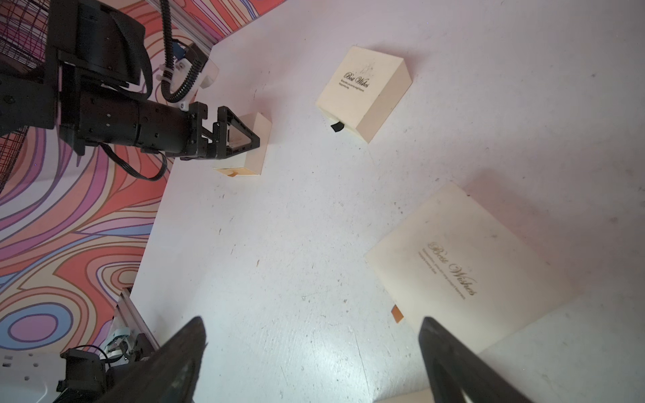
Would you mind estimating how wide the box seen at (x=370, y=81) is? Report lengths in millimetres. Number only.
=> 87
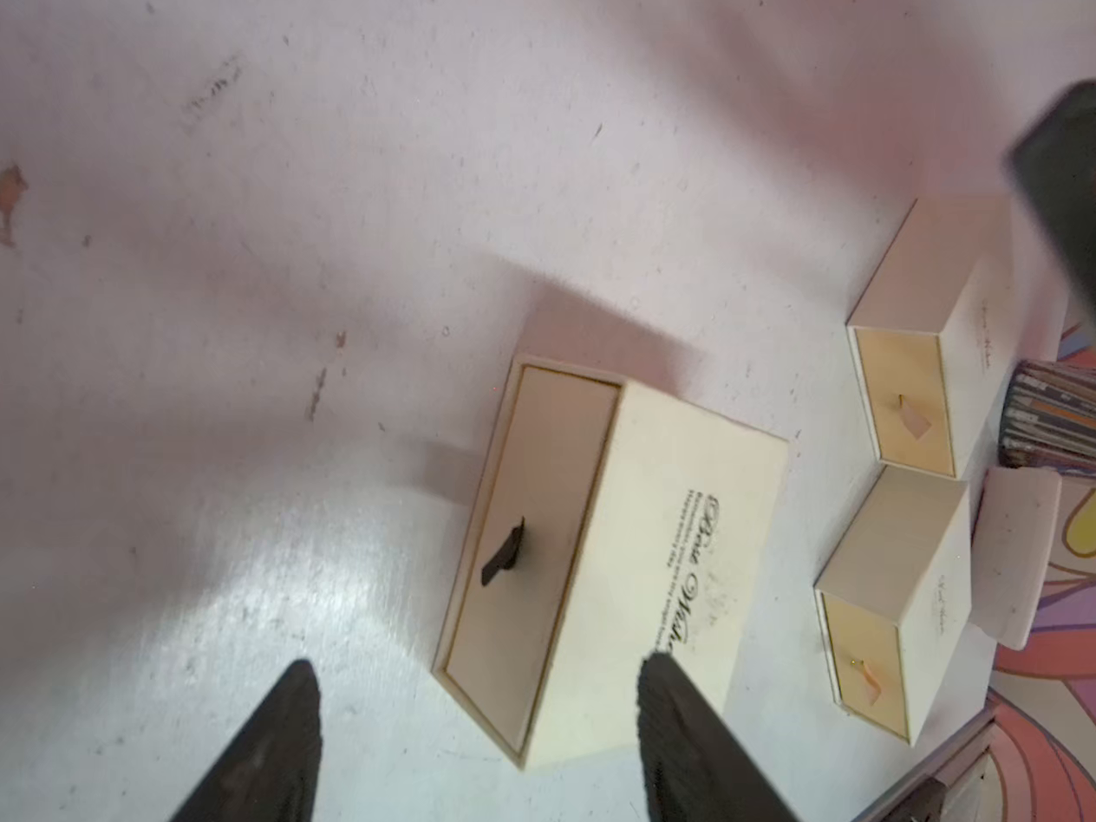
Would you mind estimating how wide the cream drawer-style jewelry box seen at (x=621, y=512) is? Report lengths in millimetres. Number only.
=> 79
